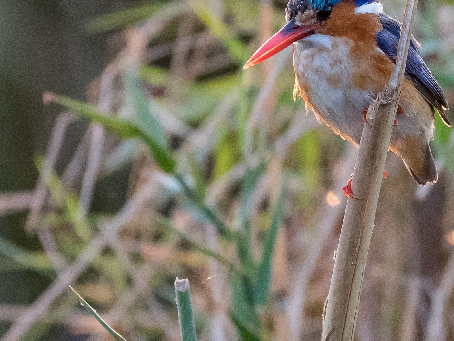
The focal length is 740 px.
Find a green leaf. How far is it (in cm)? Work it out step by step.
Position in the image: (267, 258)
Edges: (258, 304), (281, 195)
Size in pixels = sqrt((281 - 258)^2 + (304 - 195)^2) = 111 px
Physical size ≈ 4.6 cm
Depth = focal length * physical size / size in pixels = 740 * 4.6 / 111 = 30.7 cm
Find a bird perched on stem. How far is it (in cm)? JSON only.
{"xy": [356, 64], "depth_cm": 27.4}
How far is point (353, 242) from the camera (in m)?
0.20
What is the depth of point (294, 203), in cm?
50.9
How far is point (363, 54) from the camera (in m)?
0.28
